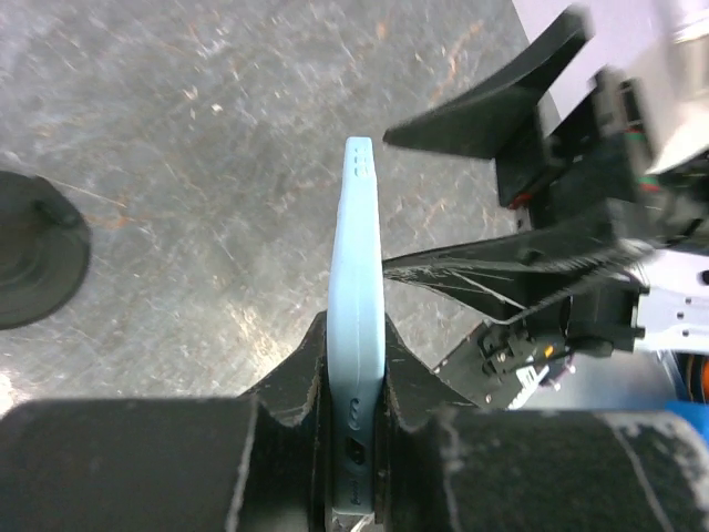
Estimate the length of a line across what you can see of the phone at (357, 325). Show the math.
Physical size ≈ 1.4 cm
Endpoints: (326, 325), (384, 325)
Size in pixels = 384 - 326 = 58 px
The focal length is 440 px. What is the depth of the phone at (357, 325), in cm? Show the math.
Distance from the camera = focal length * physical size / size in pixels = 440 * 1.4 / 58 = 10.6 cm
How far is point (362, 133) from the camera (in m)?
0.478
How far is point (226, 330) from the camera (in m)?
0.385
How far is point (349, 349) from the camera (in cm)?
9.9
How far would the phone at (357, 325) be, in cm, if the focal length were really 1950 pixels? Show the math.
Distance from the camera = focal length * physical size / size in pixels = 1950 * 1.4 / 58 = 47.1 cm
